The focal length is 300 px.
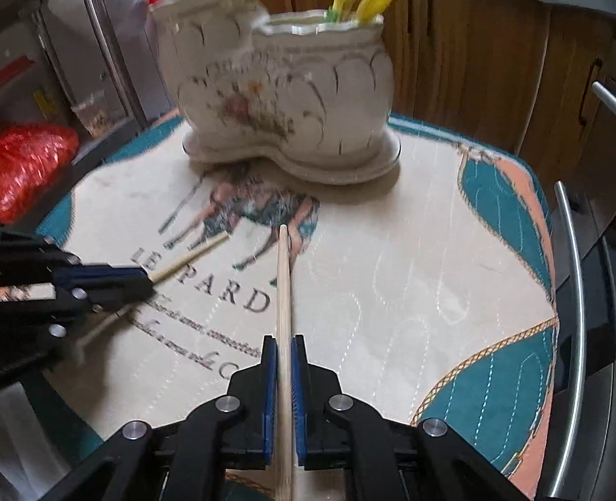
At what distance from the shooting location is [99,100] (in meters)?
0.42

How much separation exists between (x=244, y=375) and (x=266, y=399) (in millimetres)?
16

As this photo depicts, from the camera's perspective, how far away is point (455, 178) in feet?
0.70

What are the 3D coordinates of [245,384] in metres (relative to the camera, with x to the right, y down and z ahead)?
(-0.020, 0.043, 0.088)

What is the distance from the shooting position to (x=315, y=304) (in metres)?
0.15

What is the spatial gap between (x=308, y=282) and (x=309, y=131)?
3.50 inches

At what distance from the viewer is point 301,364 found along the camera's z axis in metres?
0.10

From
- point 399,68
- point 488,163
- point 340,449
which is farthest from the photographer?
point 399,68

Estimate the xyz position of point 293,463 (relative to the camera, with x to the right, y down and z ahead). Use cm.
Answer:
(-0.4, 8.9, 10.3)

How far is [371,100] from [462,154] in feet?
0.41

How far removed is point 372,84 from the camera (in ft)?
0.49

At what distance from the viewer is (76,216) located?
8.84 inches

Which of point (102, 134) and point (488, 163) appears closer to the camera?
point (488, 163)

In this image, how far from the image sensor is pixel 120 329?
14.9 cm

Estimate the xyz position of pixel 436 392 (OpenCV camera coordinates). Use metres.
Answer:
(0.061, 0.064, 0.118)

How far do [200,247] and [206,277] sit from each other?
1.04 inches

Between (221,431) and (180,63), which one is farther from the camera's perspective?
(180,63)

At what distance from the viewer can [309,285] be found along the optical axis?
0.534 feet

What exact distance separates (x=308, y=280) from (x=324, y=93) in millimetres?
104

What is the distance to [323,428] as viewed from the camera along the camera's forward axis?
0.232 feet

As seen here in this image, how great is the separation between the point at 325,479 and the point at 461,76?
1067 millimetres

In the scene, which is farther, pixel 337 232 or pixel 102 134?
pixel 102 134

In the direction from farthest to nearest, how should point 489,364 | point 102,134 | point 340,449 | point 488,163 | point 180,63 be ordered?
point 102,134
point 488,163
point 180,63
point 489,364
point 340,449
